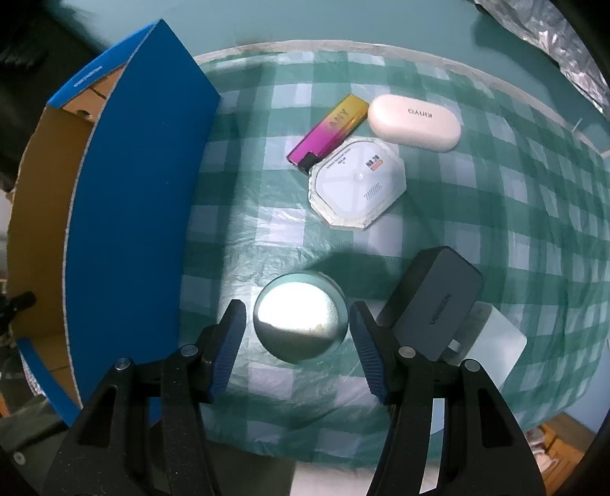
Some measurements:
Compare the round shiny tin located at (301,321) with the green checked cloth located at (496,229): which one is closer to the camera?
The round shiny tin is closest.
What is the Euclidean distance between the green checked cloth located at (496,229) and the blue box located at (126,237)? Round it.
Best guess: 26 centimetres.
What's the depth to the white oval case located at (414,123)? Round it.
Roughly 13 centimetres from the viewpoint.
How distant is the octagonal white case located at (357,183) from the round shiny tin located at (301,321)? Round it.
Roughly 9 centimetres in a straight line.
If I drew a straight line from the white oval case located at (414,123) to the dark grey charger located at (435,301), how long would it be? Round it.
About 12 centimetres, straight-line.
